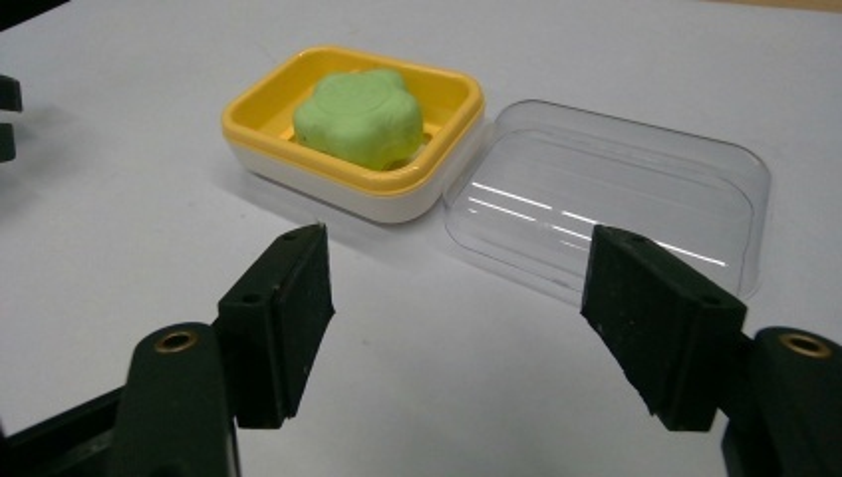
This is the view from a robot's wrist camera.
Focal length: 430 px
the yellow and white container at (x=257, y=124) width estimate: 13.7 centimetres
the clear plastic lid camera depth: 21.6 centimetres
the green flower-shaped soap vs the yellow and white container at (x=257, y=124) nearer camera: the green flower-shaped soap
